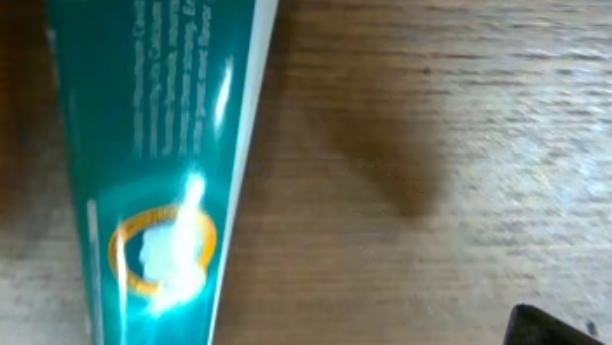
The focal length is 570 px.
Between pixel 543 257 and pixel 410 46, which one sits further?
pixel 543 257

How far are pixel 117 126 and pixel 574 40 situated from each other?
6.7 cm

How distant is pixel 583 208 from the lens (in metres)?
0.111

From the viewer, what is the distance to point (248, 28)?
0.063m

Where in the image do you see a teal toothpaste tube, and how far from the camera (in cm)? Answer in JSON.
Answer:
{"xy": [149, 86], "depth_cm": 6.2}

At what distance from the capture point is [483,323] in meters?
0.131

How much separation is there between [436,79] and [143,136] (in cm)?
4.6

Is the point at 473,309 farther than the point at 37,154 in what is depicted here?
Yes

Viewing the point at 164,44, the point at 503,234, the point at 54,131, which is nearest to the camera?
the point at 164,44

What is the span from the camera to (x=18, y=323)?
0.110 meters

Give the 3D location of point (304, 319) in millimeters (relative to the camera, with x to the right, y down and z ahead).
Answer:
(-1, 31, 121)

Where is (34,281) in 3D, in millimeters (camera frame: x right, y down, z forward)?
(-51, 21, 102)

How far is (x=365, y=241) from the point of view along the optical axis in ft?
0.355

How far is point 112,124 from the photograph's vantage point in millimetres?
63

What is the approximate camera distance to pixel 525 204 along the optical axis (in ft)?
0.354

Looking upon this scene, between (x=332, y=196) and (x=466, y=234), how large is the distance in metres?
0.029

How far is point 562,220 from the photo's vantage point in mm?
112
